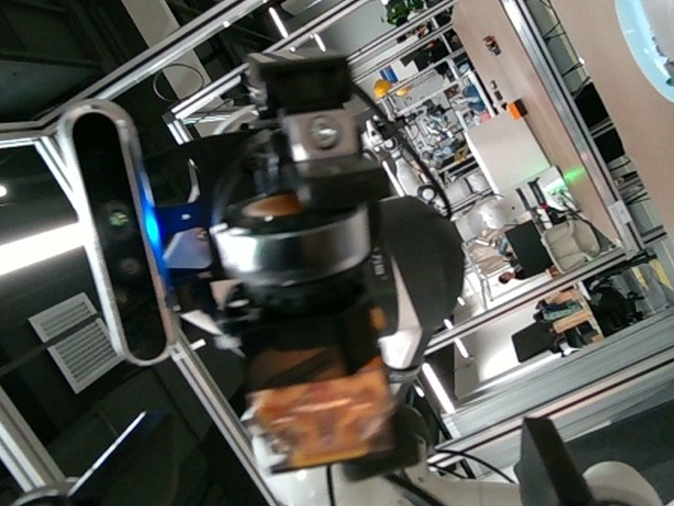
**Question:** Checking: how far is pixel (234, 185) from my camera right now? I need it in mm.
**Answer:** 274

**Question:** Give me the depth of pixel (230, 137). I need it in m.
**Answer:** 0.283

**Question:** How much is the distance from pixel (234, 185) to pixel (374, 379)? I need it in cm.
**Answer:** 11.2

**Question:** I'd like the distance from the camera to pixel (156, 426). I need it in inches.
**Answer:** 5.8

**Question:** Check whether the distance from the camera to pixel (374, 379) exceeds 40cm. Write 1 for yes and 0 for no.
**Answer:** 0

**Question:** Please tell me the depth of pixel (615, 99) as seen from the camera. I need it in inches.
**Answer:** 43.8

